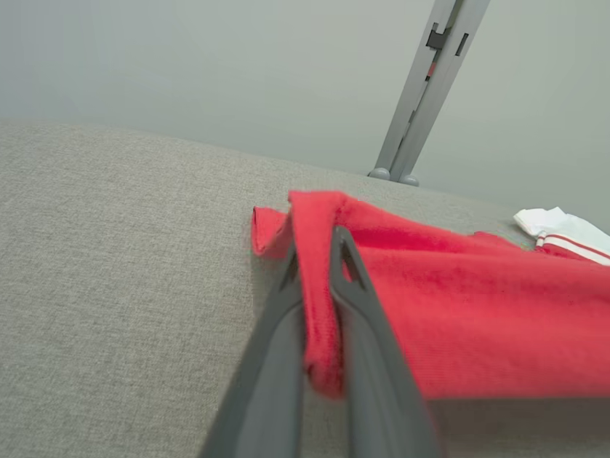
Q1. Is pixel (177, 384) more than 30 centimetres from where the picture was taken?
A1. Nope

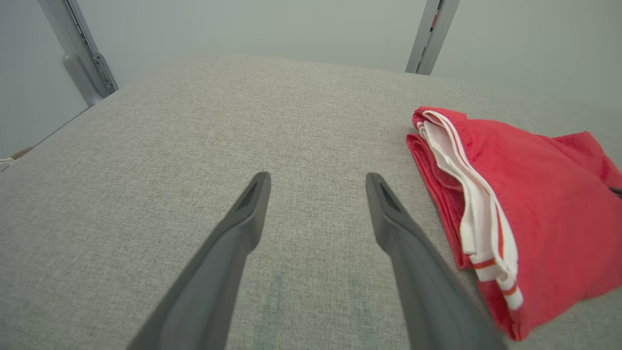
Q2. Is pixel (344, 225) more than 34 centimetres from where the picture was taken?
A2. Nope

